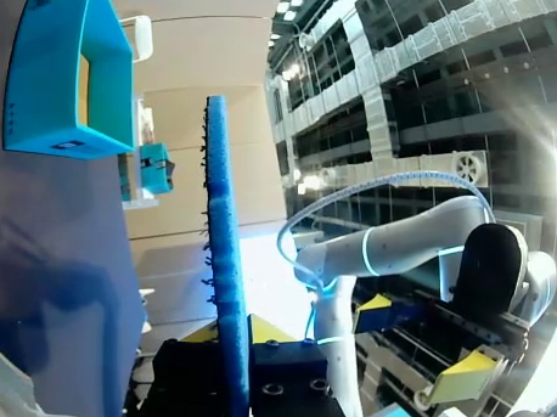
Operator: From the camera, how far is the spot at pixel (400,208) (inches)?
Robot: 178 in.
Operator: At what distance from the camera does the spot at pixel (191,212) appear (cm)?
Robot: 222 cm.
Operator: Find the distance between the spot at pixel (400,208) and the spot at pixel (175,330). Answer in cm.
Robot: 427 cm.
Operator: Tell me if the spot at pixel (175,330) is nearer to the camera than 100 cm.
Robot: Nope.
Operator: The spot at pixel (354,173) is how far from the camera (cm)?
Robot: 511 cm.
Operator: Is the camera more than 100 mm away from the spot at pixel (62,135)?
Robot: Yep.
